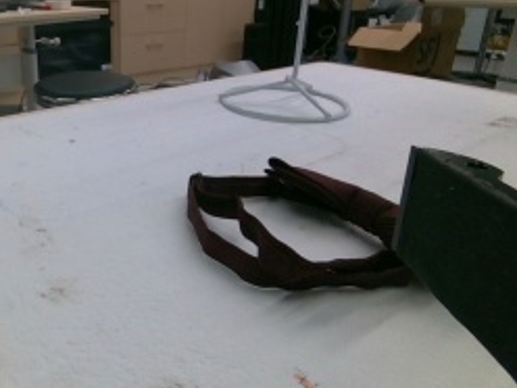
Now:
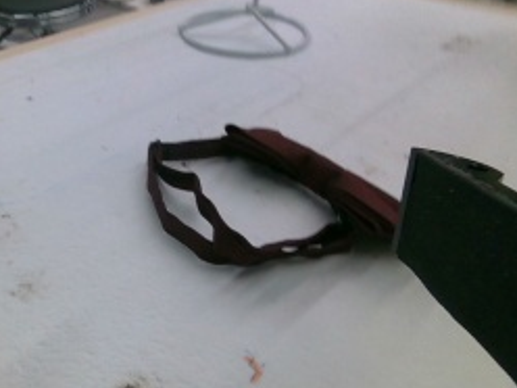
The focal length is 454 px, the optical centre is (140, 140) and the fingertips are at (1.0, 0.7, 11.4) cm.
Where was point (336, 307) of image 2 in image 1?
[397, 336]
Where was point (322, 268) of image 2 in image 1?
[377, 298]
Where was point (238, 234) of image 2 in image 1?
[287, 247]
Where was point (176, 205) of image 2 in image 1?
[218, 229]
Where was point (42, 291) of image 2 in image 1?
[74, 295]
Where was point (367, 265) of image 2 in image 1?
[428, 300]
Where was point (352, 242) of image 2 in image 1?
[408, 277]
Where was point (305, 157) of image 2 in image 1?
[353, 191]
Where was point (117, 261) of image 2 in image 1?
[154, 276]
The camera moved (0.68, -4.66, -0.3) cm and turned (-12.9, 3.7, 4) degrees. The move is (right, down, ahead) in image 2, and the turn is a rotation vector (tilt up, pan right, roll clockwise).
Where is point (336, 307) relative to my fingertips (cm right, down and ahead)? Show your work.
Match in image 1: (397, 336)
Lens distortion: small
Without the rotation = (397, 336) rotated by (12.9, -3.7, -4) degrees = (354, 204)
Shift in y = 204 − 307 = -103 px
Pixels from centre = 204 − 140 = 64 px
Depth = (focal length × move down − pixels from centre × move ahead) / shift = (454 × (-4.66) − 64 × (-0.3)) / (-103) = (-2115.64 − (-19.2)) / (-103) = -2096.44 / (-103) = 20.4 cm
Right of the camera = (x − centre x) × depth / focal length = (336 − 140) × 20.4 / 454 = 8.8 cm
Down from the camera = (y − centre y) × depth / focal length = (307 − 140) × 20.4 / 454 = 7.5 cm
Offset = (right, down, depth) − fingertips = (8.8, 7.5, 20.4) − (1.0, 0.7, 11.4) = (7.8, 6.8, 9.0) cm
Would the fingertips close on that exact spot? no
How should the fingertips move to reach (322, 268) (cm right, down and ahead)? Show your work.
Match in image 1: (377, 298)
Lens distortion: small
Without the rotation = (377, 298) rotated by (12.9, -3.7, -4) degrees = (337, 173)
Shift in y = 173 − 268 = -95 px
Pixels from centre = 173 − 140 = 33 px
Depth = (focal length × move down − pixels from centre × move ahead) / shift = (454 × (-4.66) − 33 × (-0.3)) / (-95) = (-2115.64 − (-9.9)) / (-95) = -2105.74 / (-95) = 22.2 cm
Right of the camera = (x − centre x) × depth / focal length = (322 − 140) × 22.2 / 454 = 8.9 cm
Down from the camera = (y − centre y) × depth / focal length = (268 − 140) × 22.2 / 454 = 6.3 cm
Offset = (right, down, depth) − fingertips = (8.9, 6.3, 22.2) − (1.0, 0.7, 11.4) = (7.9, 5.6, 10.8) cm
Would the fingertips close on that exact spot? no
